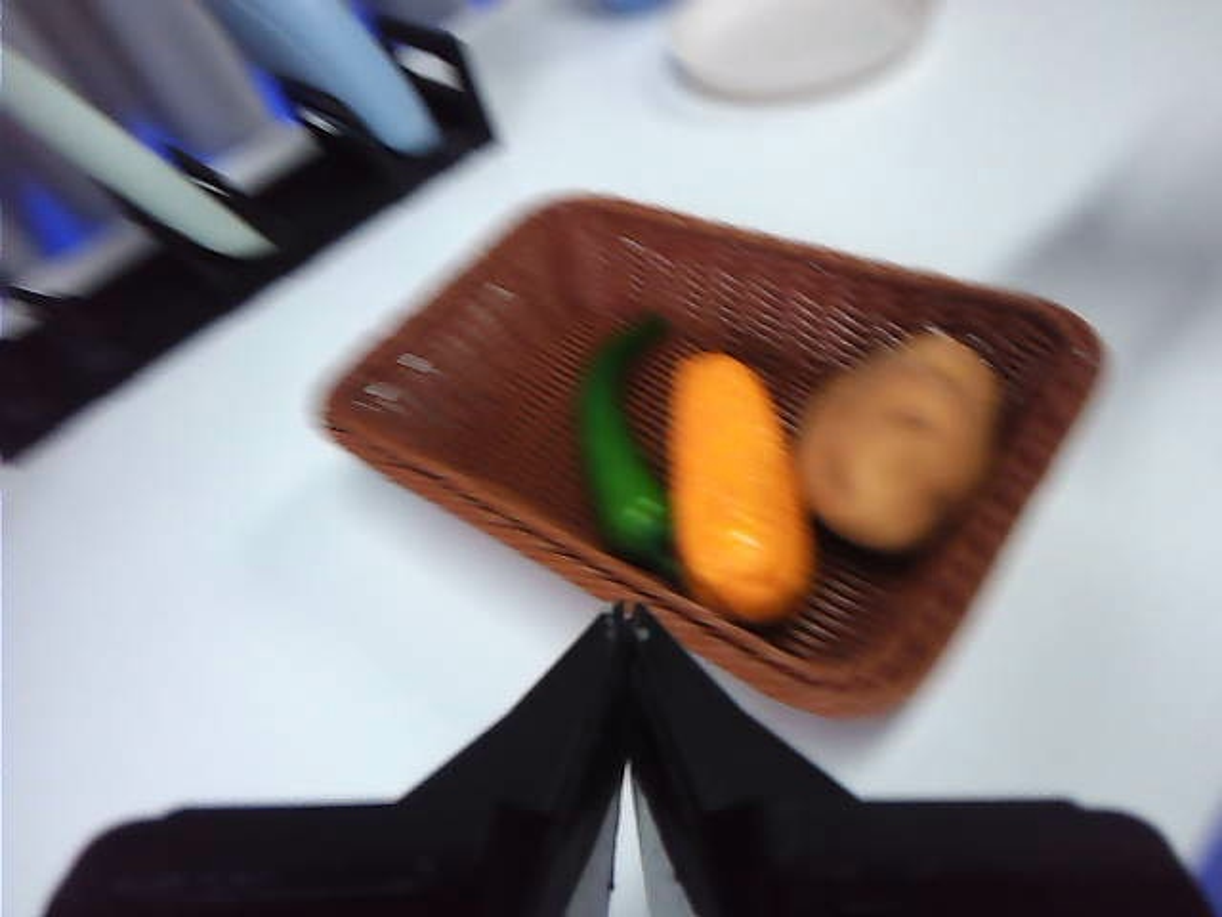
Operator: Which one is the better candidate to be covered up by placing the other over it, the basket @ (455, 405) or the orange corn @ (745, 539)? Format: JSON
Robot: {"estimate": "the orange corn"}
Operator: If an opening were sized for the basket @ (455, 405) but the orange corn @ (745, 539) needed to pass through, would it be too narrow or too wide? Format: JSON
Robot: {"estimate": "too wide"}
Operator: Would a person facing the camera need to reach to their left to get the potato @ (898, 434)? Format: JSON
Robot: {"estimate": "yes"}
